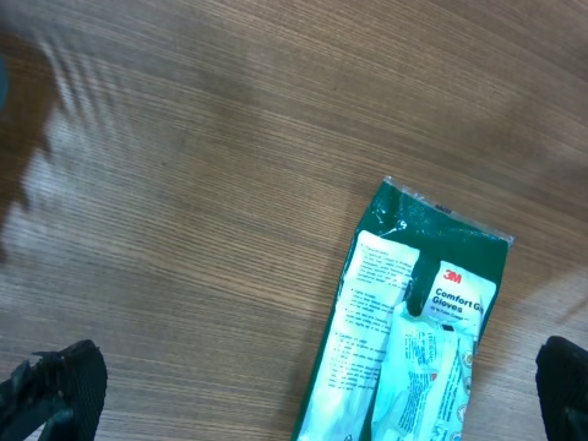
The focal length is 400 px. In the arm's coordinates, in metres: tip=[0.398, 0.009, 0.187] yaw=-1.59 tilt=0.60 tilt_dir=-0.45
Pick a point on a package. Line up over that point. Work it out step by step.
Package: pixel (425, 259)
Where the gripper would land: (253, 289)
Offset right in the picture ≈ 0.133 m
Offset up in the picture ≈ 0.024 m
Picture right, in the arm's axes = (cos(yaw), sin(yaw)) = (cos(-1.59), sin(-1.59)) = (-0.019, -1.000)
Picture up, in the arm's axes = (-sin(yaw), cos(yaw)) = (1.000, -0.019)
Move = offset right × picture right + offset up × picture up = 0.133 × (-0.019, -1.000) + 0.024 × (1.000, -0.019) = (0.021, -0.133) m
Goal = tip + move = (0.398, 0.009) + (0.021, -0.133) = (0.419, -0.124) m
Distance to move = √(0.021² + (-0.133)²) = 0.135 m
Lined up before moving (within 0.02 m)? 0.135 ≥ 0.02, so no
